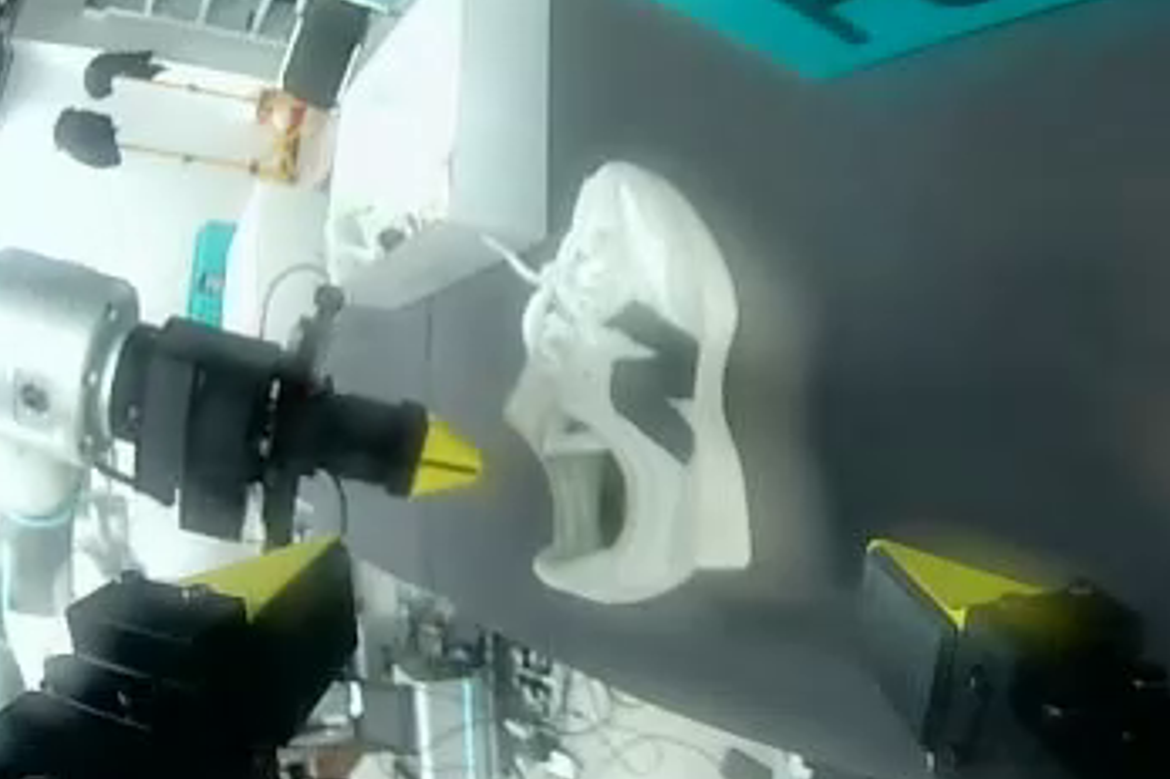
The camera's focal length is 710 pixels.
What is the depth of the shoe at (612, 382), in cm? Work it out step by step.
Physical size ≈ 12.6 cm
Edges: (519, 388), (724, 376)
Size in pixels = √((724 − 519)² + (388 − 376)²) = 205 px
Depth = focal length × physical size ÷ size in pixels = 710 × 12.6 ÷ 205 = 43.6 cm
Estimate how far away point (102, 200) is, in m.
3.63
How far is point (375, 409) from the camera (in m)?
0.34
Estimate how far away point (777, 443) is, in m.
0.41
